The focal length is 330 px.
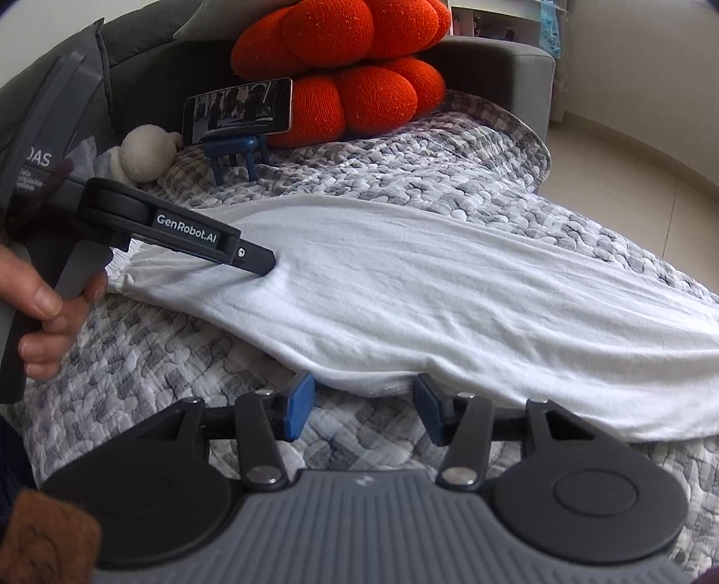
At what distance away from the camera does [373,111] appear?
0.396 meters

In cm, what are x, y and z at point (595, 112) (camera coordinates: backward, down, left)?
(-131.0, -104.2, -131.6)

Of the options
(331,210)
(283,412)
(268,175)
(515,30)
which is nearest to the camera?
(283,412)

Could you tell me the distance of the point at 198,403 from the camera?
3.31 inches

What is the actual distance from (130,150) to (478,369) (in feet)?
1.957

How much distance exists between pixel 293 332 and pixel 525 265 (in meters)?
0.159

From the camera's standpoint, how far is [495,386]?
0.141 m

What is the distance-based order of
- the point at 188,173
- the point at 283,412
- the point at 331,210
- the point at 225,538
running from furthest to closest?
the point at 188,173 → the point at 331,210 → the point at 283,412 → the point at 225,538

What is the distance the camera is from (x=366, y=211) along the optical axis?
0.268 m

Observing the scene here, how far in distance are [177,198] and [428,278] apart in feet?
1.309

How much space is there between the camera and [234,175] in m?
0.414

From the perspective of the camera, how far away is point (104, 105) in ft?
1.512

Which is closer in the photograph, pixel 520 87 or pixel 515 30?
pixel 520 87

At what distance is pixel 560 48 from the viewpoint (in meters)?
1.034

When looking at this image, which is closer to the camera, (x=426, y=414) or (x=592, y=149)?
(x=426, y=414)

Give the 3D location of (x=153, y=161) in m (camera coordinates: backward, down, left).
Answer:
(-0.457, -0.233, 0.356)

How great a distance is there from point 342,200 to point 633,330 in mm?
246

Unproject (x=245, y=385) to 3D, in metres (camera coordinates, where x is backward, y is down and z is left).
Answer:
(-0.180, 0.051, 0.067)

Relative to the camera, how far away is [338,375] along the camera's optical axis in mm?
168

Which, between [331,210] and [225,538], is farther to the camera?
[331,210]

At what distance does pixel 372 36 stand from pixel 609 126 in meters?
1.771

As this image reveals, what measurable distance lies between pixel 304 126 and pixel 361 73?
0.395 feet

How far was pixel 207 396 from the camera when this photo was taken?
0.175m
